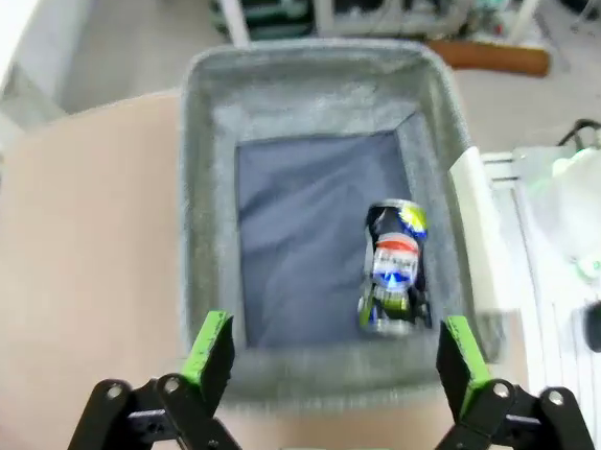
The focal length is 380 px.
<question>Can you tell me whether the can at (395,267) or pixel (54,7) is closer to the camera? Answer in a sentence.</question>
<answer>The can at (395,267) is the nearer one.</answer>
<question>Give the depth of the basket at (320,62) relative to the camera. (Unit: centimetres) Tell me briefly.</question>
<answer>Close to 30.8 cm.</answer>
<question>distance between pixel (555,333) and the basket at (320,62)? (Unit: centimetres) Answer in a sentence.</question>
<answer>That's roughly 45.7 cm.</answer>
<question>How far do you reckon the can at (395,267) is from pixel (54,7)? (Unit: centimetres) Answer in a sentence.</question>
<answer>It's about 208.6 cm.</answer>
<question>Is pixel (547,164) more distant from the camera than 31 cm? Return a boolean.</question>
<answer>True</answer>
<question>Work out how far pixel (41,428) is from pixel (547,164). (Unit: centimetres) Tell me briefly.</question>
<answer>Around 73.8 cm, point to point.</answer>
